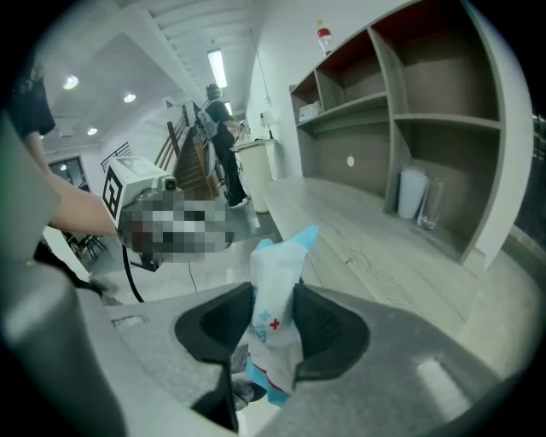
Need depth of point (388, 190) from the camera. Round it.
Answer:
30 cm.
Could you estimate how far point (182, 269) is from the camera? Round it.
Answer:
117 cm.
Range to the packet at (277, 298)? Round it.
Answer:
9 cm.
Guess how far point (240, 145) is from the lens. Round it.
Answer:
111 cm.
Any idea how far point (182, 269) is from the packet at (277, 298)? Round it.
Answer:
154 cm.
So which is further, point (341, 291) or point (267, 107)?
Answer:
Point (267, 107).
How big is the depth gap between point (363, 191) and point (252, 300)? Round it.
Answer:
40 cm.
